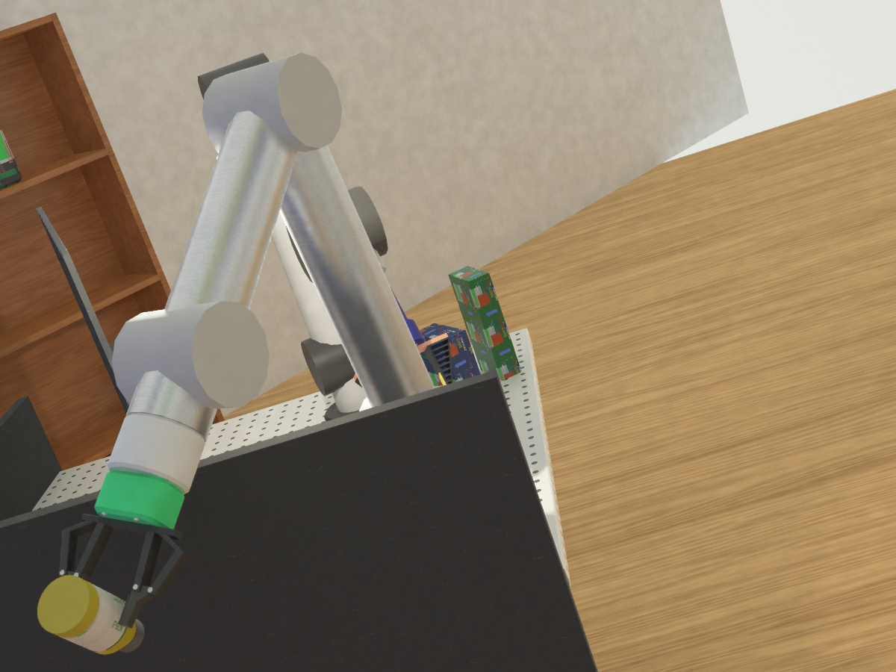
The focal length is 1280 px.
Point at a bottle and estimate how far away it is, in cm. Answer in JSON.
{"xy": [86, 616], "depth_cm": 103.1}
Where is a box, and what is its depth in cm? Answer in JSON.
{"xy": [484, 322], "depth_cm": 199.7}
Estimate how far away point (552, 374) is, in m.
4.030
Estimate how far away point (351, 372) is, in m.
1.984
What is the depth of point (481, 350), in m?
2.055
